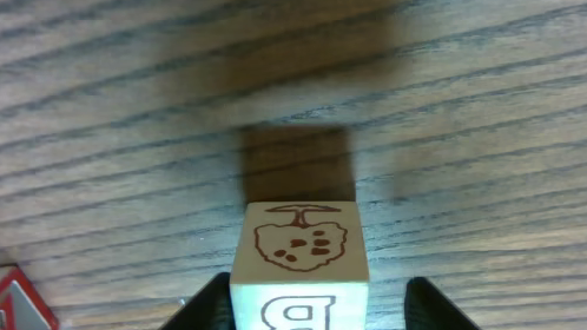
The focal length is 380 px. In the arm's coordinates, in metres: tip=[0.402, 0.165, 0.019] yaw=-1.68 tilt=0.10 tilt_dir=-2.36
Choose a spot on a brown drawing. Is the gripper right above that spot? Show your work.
Brown drawing: at (298, 245)
Going straight down, the gripper lands at: (333, 295)
Offset right in the picture ~ -0.008 m
Offset up in the picture ~ 0.014 m
Picture right, in the arm's axes = (cos(yaw), sin(yaw)) = (cos(-1.68), sin(-1.68)) = (-0.109, -0.994)
Picture up, in the arm's axes = (-sin(yaw), cos(yaw)) = (0.994, -0.109)
Move = offset right * picture right + offset up * picture up = -0.008 * (-0.109, -0.994) + 0.014 * (0.994, -0.109) = (0.015, 0.006) m
Target = tip + move = (0.402, 0.165) + (0.015, 0.006) = (0.417, 0.171) m
Length of the move = sqrt(0.015**2 + 0.006**2) = 0.016 m
Lined up (within 0.02 m)? 0.016 < 0.02, so yes
